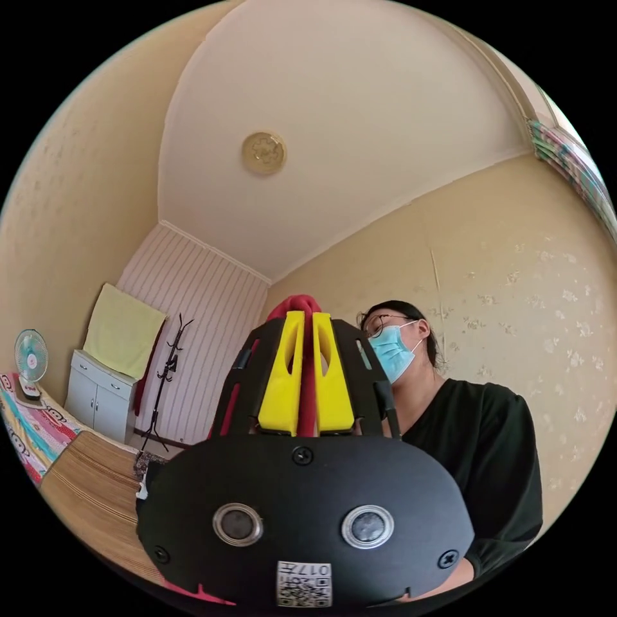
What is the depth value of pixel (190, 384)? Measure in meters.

Around 2.24 m.

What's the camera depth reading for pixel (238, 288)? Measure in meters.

Around 3.21 m.

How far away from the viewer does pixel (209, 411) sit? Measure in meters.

Around 2.31 m.

